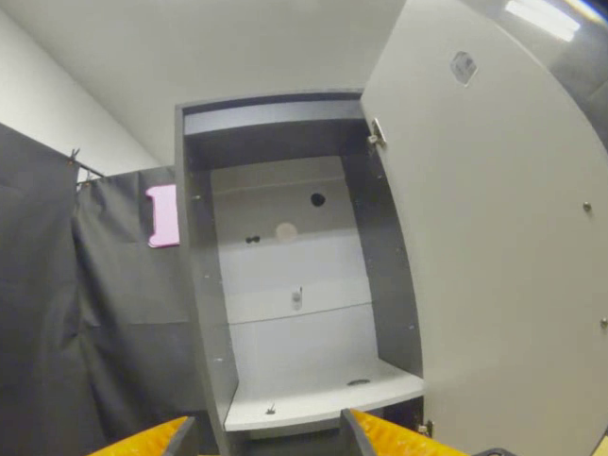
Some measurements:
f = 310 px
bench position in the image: Not found
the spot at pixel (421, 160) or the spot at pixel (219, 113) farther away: spot at pixel (219, 113)
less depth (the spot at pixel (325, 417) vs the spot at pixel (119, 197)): spot at pixel (325, 417)
